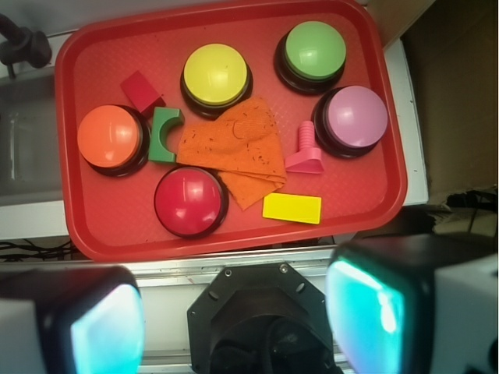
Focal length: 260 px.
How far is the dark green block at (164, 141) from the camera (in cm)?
28.9
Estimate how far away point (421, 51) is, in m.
0.319
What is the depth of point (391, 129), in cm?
31.1
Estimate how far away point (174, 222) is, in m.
0.278
